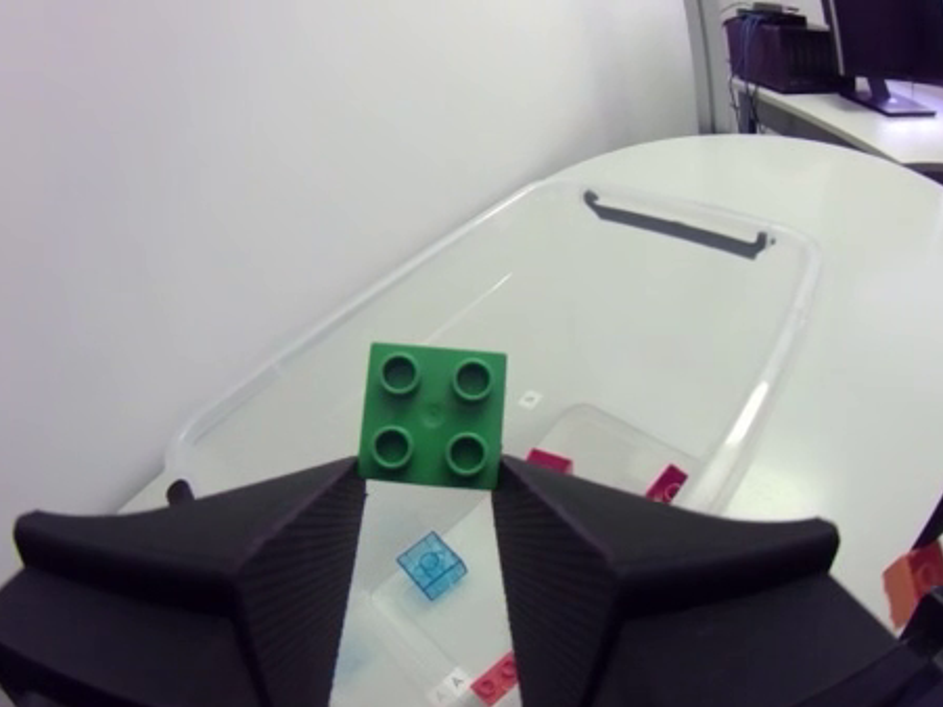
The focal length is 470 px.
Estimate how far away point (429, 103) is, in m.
0.575
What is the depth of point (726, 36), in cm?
98.6
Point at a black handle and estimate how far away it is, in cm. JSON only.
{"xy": [709, 239], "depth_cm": 22.2}
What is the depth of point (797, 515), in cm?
22.9
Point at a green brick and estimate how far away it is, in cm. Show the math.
Pixel: (440, 415)
Opposite edges: (365, 410), (502, 422)
Span in pixels = sqrt((502 - 365)^2 + (422 - 410)^2) = 138 px
Physical span: about 3.0 cm
Depth = focal length * physical span / span in pixels = 470 * 3.0 / 138 = 10.2 cm
